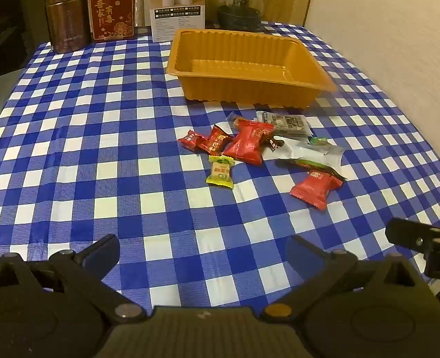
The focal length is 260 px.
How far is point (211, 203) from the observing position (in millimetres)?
297

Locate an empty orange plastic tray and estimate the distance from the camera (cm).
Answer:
[313,70], 42.5 cm

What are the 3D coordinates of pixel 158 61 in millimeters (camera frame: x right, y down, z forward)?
(-131, -253, 499)

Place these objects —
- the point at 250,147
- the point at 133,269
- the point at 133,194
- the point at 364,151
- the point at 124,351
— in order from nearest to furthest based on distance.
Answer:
the point at 124,351, the point at 133,269, the point at 133,194, the point at 250,147, the point at 364,151

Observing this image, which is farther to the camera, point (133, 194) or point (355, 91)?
point (355, 91)

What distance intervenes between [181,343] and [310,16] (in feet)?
3.121

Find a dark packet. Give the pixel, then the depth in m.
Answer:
[286,123], 0.366 m

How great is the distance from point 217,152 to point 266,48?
313 mm

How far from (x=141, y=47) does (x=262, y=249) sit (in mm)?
526

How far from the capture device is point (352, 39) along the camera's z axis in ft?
1.908

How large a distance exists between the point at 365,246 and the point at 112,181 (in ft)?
1.067

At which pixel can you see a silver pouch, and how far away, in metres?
(317,155), 0.329 metres

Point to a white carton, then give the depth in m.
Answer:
[176, 2], 0.490 m

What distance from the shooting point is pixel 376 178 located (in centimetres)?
34.8

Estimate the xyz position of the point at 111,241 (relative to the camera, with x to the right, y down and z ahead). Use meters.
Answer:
(-0.054, 0.031, 0.117)

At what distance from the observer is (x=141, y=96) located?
0.413 m

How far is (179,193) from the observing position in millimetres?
300

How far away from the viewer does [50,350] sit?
0.038m

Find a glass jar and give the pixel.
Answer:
[240,0]

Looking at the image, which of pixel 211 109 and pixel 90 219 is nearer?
pixel 90 219

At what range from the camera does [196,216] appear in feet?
0.930

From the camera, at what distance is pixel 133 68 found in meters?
0.469

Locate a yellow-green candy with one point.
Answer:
(221,172)
